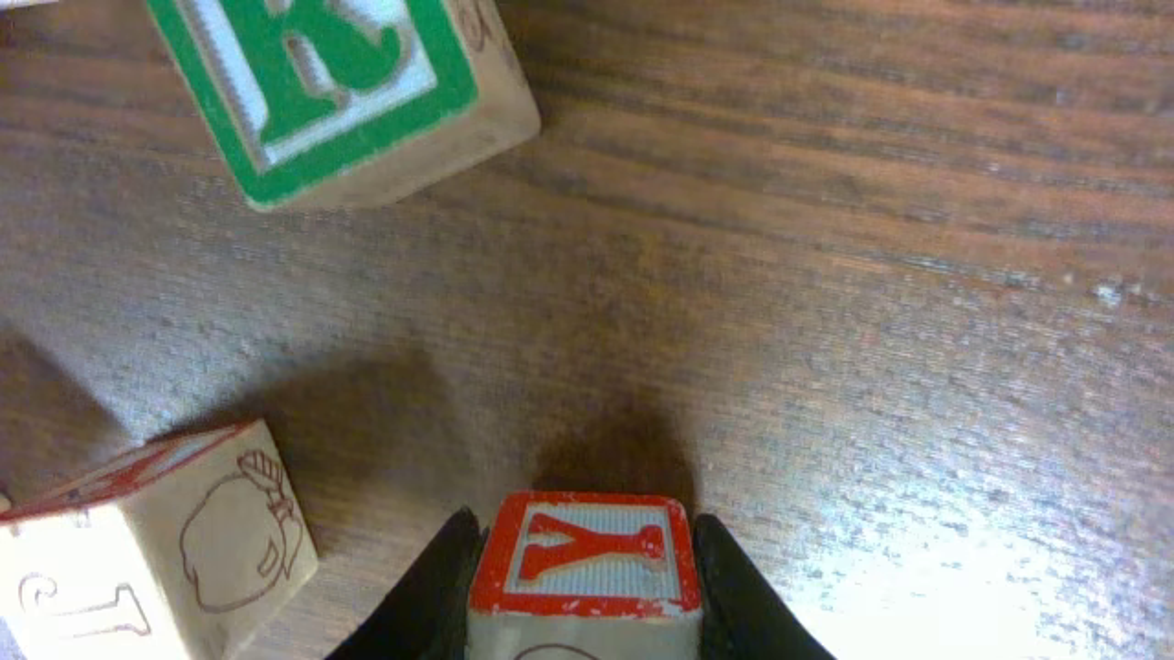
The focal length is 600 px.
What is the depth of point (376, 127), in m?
0.061
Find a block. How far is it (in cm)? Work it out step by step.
Position in the image: (584, 594)
Edge pixels: (476, 576), (696, 576)
Size in pixels = 696 - 476 = 220 px
Real size ≈ 2.7 cm
Depth = focal length · real size / size in pixels = 600 · 2.7 / 220 = 7.4 cm
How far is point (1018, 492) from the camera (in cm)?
9.2
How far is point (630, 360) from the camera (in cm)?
9.5
